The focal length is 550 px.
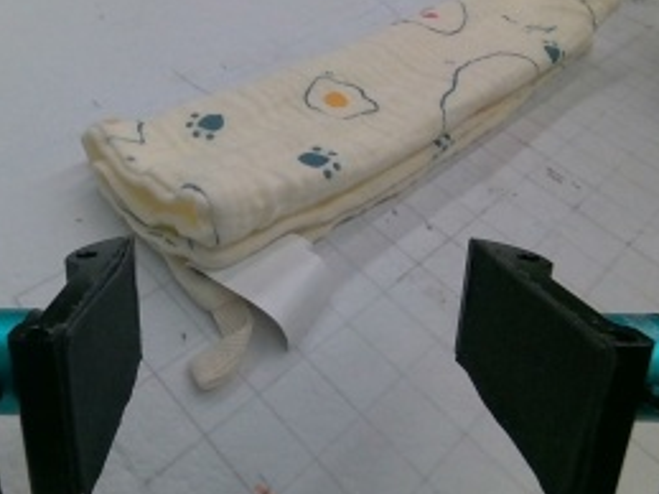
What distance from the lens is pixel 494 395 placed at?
100mm

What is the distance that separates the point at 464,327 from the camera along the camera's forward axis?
11.9cm

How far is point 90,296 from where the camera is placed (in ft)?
0.234

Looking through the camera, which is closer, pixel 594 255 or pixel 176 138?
pixel 176 138

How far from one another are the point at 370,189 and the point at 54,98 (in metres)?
0.138

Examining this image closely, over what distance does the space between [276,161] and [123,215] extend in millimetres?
54

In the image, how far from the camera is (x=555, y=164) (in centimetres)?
26.4

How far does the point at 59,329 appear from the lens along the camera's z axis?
6.3cm

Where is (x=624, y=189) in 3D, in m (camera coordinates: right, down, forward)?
(0.127, -0.025, 0.263)

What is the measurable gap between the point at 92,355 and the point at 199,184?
0.094 meters

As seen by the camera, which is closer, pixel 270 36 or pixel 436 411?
pixel 436 411

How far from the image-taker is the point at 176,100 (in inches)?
9.28

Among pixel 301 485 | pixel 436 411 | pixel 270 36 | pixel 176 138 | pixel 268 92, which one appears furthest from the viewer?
pixel 270 36

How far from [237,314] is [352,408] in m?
0.044

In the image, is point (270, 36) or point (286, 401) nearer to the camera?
point (286, 401)

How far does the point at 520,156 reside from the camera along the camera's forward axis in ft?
0.860

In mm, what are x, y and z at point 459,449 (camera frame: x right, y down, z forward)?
(36, 58, 164)

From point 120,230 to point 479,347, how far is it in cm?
12.8

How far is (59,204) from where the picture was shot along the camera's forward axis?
185 millimetres

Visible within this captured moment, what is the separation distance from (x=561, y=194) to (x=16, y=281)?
217 mm

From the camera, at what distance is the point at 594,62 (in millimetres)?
335

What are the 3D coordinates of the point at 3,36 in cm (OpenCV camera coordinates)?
(-15.3, -9.9, 23.9)

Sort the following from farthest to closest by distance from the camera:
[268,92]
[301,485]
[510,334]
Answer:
1. [268,92]
2. [301,485]
3. [510,334]
